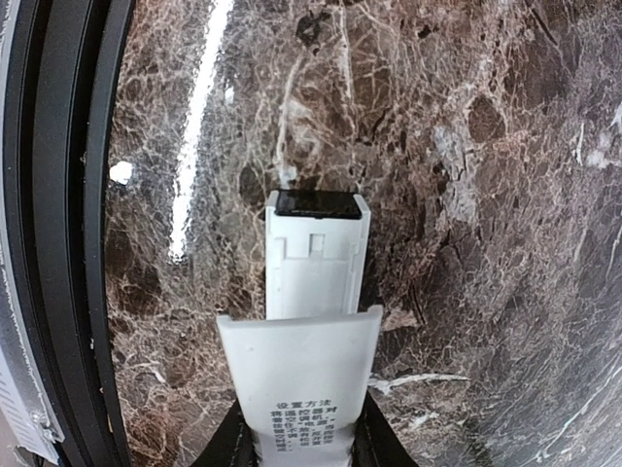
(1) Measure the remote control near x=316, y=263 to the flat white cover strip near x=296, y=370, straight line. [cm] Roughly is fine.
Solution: Around 4 cm.
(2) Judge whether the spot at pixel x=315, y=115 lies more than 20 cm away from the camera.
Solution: No.
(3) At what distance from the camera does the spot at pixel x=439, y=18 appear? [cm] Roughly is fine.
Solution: Around 9 cm.
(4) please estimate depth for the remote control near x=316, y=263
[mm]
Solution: Around 96 mm.
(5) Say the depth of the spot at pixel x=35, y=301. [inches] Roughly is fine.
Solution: Around 5 in.
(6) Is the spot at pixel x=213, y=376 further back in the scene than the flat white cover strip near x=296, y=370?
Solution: Yes.
